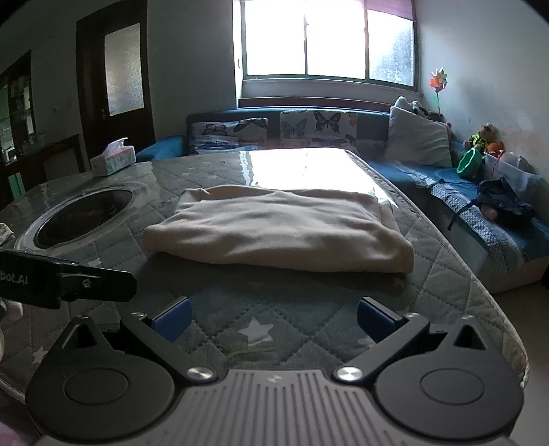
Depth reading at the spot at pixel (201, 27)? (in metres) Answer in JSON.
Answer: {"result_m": 1.5}
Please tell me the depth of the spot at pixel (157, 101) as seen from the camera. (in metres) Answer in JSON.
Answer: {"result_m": 1.9}
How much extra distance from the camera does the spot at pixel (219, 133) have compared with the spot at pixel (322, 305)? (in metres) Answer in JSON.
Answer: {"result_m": 1.6}
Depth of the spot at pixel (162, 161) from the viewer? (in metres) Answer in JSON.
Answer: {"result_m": 0.7}
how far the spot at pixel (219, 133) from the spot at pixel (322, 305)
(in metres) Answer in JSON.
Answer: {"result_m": 1.9}
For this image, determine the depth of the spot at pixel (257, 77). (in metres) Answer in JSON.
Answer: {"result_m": 2.4}
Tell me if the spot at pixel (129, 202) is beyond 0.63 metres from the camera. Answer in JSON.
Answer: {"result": false}
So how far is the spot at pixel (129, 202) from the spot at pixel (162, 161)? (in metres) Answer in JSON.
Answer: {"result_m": 0.3}
